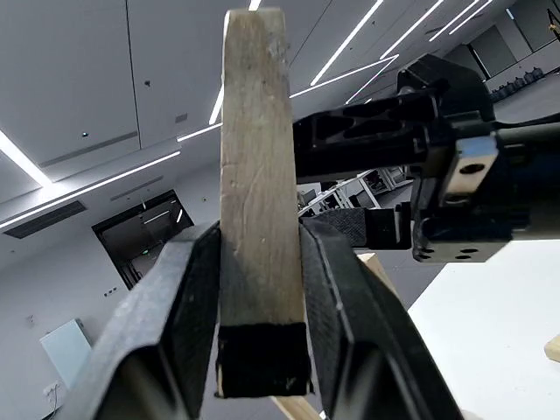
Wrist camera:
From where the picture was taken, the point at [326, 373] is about 0.063 m away.
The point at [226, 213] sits 0.090 m from the camera.
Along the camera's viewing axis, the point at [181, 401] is 0.060 m out.
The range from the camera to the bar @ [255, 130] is 0.099 m.
